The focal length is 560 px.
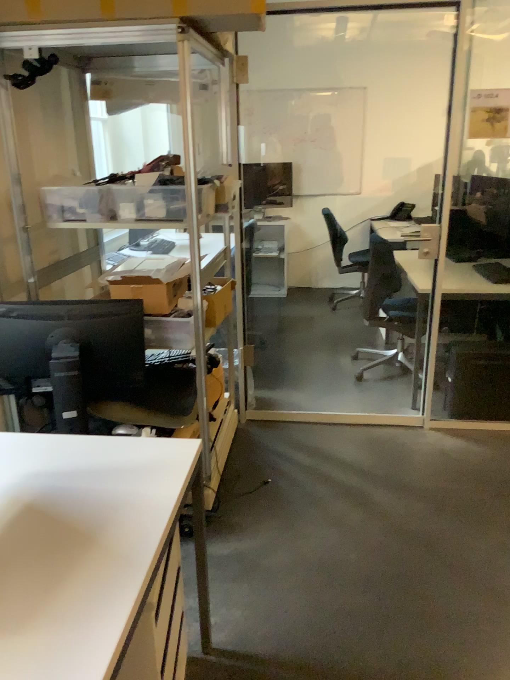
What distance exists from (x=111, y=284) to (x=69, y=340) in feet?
1.15

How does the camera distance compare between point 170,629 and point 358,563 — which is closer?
point 170,629

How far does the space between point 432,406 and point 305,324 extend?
6.54ft

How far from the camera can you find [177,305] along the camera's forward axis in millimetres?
2422

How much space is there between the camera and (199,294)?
97.0 inches

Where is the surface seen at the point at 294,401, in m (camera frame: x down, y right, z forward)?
(0.41, 0.24, 3.37)

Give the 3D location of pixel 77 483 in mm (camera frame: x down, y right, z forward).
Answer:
(358, -420, 1339)

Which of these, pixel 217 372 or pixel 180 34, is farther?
pixel 217 372

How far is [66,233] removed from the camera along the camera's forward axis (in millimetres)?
2658

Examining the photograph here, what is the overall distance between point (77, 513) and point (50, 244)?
1.59m

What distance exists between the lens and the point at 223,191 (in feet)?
8.14

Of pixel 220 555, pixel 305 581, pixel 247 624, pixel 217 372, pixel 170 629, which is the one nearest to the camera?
pixel 170 629

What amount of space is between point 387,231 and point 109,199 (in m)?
1.74

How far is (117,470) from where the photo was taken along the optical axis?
4.55ft

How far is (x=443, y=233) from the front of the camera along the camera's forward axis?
2633 mm

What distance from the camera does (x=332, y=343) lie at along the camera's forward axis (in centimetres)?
437

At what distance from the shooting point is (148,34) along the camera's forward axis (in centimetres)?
191

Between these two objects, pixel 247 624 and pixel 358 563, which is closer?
pixel 247 624

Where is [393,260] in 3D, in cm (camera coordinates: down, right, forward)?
(-43, 82, 333)

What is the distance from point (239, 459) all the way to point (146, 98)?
1.83 meters

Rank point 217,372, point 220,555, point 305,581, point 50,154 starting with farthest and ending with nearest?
point 217,372, point 50,154, point 220,555, point 305,581

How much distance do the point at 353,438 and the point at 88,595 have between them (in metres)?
2.19

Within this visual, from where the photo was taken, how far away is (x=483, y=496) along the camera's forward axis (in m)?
2.46
